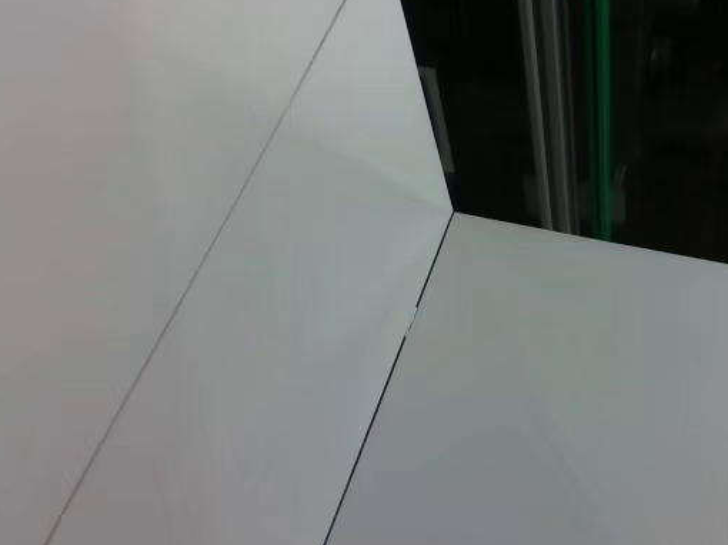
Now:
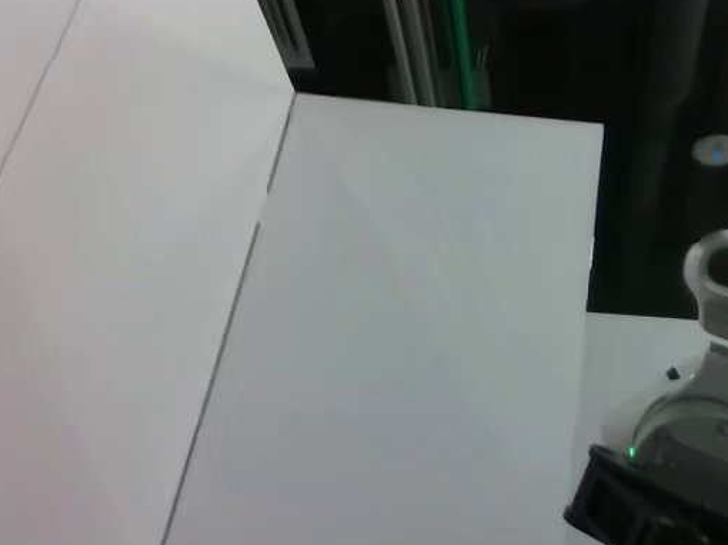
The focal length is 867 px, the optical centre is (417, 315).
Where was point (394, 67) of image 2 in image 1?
[532, 178]
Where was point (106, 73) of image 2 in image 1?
[293, 193]
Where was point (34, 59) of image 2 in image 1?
[235, 179]
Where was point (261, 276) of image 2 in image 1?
[402, 391]
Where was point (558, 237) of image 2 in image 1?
[715, 387]
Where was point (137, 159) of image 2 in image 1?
[308, 274]
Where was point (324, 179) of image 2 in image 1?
[474, 299]
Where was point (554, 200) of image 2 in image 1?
[713, 347]
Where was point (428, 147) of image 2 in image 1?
[583, 278]
